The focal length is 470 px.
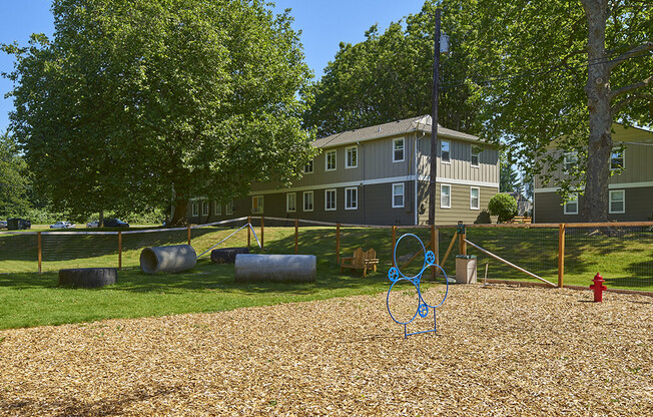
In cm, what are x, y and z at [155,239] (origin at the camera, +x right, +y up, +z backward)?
(-983, -176, -2734)

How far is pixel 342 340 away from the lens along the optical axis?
23.2 feet

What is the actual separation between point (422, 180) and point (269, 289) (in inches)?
718

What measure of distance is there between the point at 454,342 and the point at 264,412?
356 cm

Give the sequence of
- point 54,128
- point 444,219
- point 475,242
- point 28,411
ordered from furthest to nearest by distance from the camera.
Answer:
point 444,219
point 54,128
point 475,242
point 28,411

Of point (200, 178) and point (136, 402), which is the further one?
point (200, 178)

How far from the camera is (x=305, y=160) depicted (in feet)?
104

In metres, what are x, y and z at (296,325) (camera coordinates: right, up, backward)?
(-0.51, -2.00, -8.14)

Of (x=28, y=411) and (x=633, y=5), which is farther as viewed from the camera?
(x=633, y=5)

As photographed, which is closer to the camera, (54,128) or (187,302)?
(187,302)

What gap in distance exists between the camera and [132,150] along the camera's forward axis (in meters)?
26.1

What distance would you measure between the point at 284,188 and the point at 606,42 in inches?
923

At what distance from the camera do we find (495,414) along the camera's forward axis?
14.2 feet

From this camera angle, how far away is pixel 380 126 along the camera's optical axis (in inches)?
1328

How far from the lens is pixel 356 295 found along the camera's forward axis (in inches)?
464

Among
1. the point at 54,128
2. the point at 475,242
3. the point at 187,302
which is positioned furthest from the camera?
the point at 54,128

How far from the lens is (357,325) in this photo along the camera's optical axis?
320 inches

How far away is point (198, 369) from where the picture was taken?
5.66 meters

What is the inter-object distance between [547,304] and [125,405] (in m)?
8.78

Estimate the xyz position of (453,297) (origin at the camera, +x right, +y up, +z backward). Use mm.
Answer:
(3009, -2105, -11281)

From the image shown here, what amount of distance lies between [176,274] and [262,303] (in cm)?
632

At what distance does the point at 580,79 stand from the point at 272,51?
717 inches

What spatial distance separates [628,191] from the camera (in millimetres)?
29906
